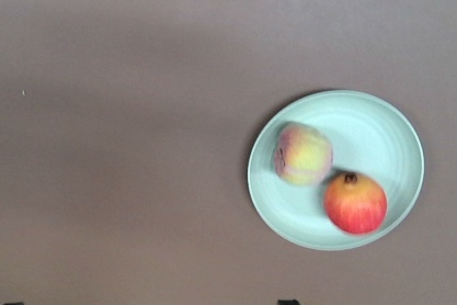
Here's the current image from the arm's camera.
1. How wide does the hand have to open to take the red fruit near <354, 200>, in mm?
76 mm
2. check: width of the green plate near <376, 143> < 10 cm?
No
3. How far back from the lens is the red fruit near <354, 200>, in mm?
534 mm
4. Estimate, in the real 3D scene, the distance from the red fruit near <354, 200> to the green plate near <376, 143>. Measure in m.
0.091 m
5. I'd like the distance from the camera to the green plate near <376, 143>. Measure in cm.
56.6 cm
